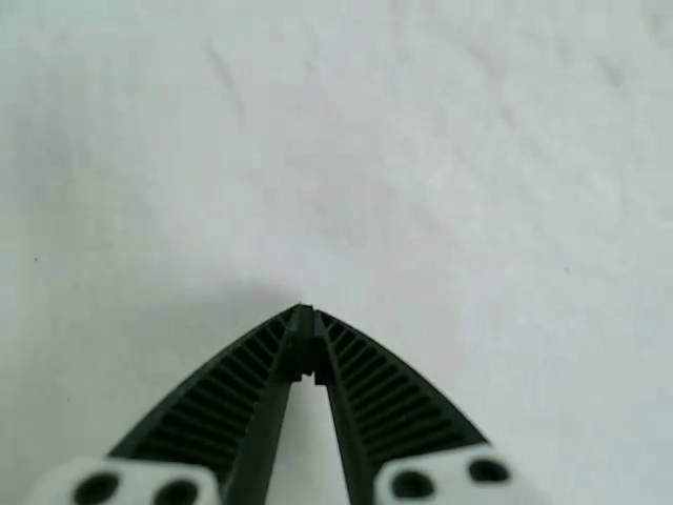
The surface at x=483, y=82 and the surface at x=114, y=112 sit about 5 inches from each other.
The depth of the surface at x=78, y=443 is 6 inches.
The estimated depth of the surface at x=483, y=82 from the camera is 6 inches.
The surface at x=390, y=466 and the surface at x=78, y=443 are 4 inches apart.
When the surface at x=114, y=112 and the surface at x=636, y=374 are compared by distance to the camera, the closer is the surface at x=636, y=374.
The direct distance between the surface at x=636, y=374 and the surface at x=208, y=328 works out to 5 inches.
